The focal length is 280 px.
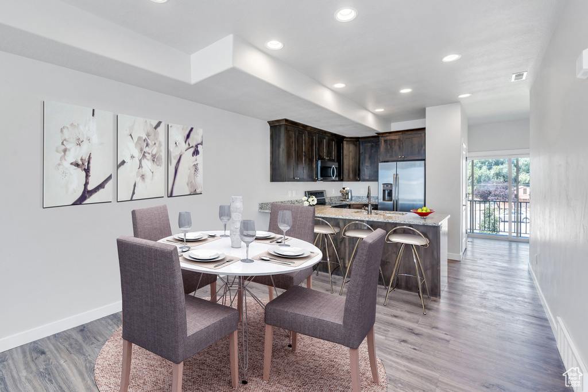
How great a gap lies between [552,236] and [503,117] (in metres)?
4.18

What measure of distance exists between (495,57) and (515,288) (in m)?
2.60

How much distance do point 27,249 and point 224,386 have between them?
1.94m

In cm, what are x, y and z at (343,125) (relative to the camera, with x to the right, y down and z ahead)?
(86, -121, 486)

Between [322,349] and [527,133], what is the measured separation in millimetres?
6355

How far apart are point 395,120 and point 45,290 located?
5.84m

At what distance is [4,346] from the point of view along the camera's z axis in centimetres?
212

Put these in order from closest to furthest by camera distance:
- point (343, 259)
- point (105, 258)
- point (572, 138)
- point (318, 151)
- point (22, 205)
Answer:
point (572, 138) < point (22, 205) < point (105, 258) < point (343, 259) < point (318, 151)

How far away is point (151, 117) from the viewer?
120 inches

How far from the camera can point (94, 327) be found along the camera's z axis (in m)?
2.48

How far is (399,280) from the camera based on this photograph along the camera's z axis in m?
3.32

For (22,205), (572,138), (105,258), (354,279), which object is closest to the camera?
(354,279)

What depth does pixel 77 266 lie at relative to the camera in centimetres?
254

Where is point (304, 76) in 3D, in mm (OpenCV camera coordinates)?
(117, -1400, 3287)

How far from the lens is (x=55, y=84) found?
2385mm

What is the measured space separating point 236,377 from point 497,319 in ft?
7.77

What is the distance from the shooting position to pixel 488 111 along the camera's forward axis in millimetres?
5094

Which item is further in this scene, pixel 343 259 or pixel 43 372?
pixel 343 259

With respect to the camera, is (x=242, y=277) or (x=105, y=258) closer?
(x=242, y=277)

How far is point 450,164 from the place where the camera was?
441cm

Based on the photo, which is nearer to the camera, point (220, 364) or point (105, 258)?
point (220, 364)

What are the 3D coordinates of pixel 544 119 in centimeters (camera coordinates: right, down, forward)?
(242, -74, 272)

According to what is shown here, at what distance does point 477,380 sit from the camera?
177cm
